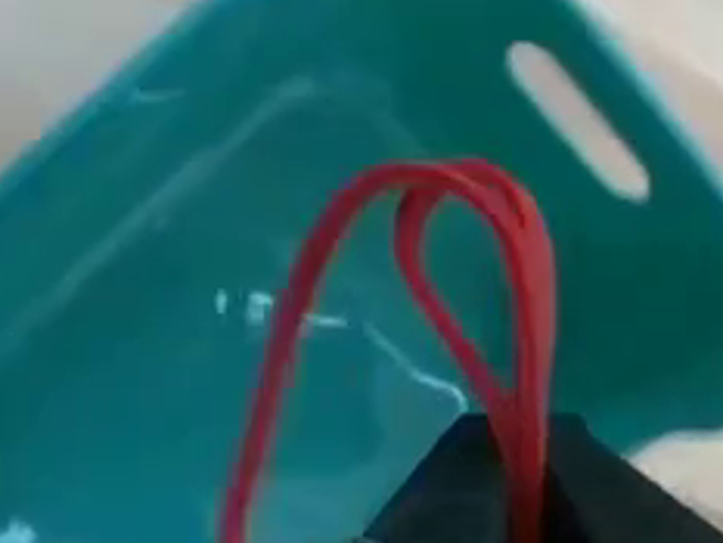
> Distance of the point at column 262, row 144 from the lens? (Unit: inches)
approx. 7.8in
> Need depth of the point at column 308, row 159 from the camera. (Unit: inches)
approx. 7.9in
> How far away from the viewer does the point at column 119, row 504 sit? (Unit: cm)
approx. 19.2cm
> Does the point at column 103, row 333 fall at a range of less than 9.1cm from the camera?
no
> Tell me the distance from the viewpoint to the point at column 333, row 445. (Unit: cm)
approx. 20.3cm
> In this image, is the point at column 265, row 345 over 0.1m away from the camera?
yes
